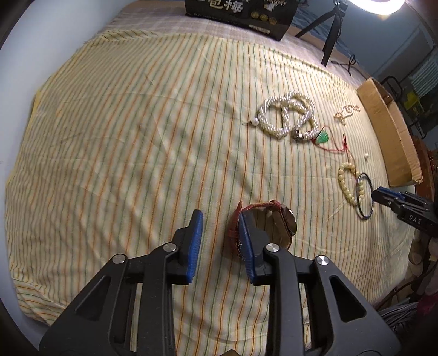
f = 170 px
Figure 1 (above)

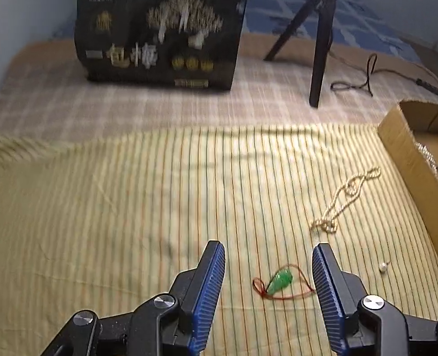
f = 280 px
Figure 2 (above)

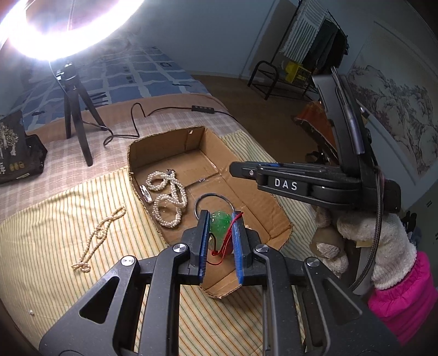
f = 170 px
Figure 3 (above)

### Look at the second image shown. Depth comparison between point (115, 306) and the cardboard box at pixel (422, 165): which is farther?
Probably the cardboard box at pixel (422, 165).

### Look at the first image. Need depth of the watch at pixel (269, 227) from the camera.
Depth: 15.0cm.

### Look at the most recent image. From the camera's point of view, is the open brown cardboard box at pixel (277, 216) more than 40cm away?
no

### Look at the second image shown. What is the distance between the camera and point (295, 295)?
About 23.0cm.

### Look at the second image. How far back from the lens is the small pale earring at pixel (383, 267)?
Its depth is about 24.5cm.

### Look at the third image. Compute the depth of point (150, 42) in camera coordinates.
Looks like 107.1cm.

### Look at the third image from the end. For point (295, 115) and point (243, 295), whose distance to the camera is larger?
My answer is point (295, 115).

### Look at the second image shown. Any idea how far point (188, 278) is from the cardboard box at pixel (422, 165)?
It's about 31.1cm.

